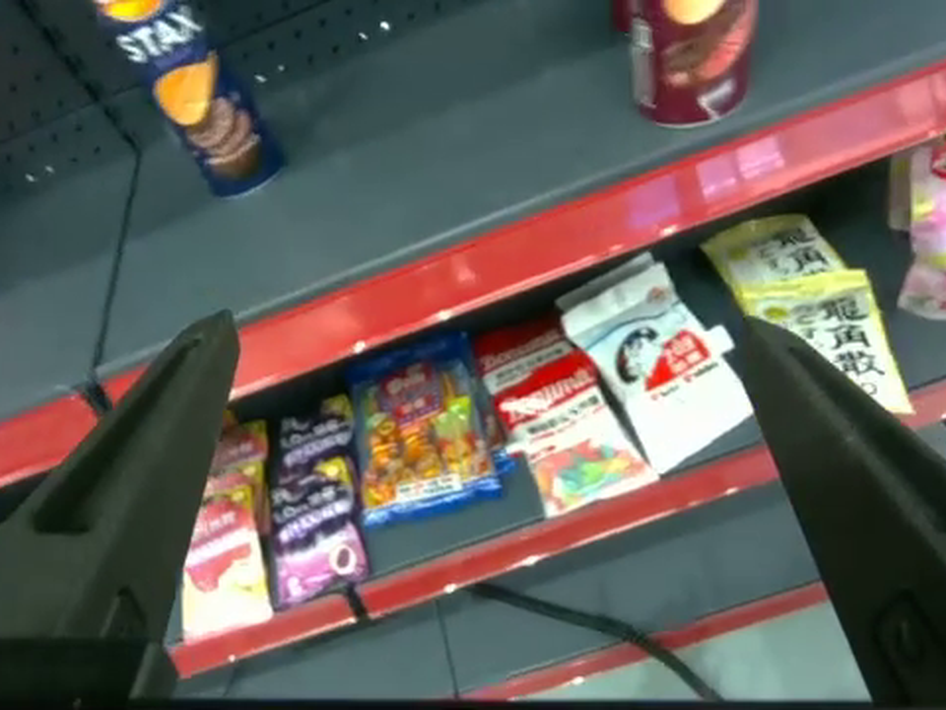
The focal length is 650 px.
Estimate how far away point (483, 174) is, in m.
0.419
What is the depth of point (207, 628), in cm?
76.2
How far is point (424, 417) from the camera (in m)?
0.795
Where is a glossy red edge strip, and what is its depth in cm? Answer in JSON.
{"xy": [20, 446], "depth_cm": 43.6}
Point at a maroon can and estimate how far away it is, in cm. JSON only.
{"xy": [690, 32], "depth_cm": 34.4}
